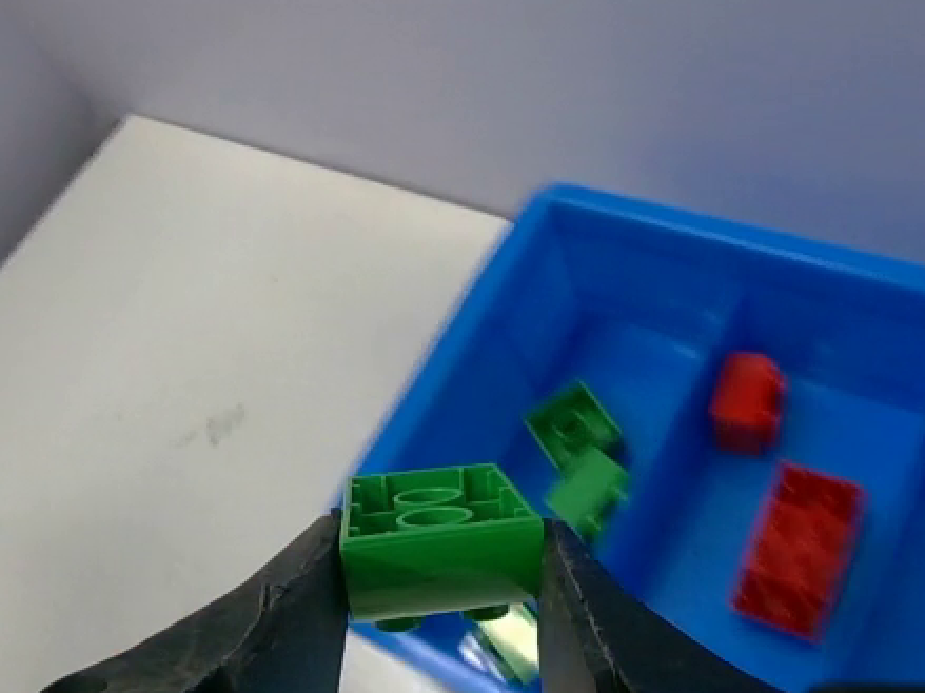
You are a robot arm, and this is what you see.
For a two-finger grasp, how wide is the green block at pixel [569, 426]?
3.2 centimetres
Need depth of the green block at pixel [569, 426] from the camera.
36.3 centimetres
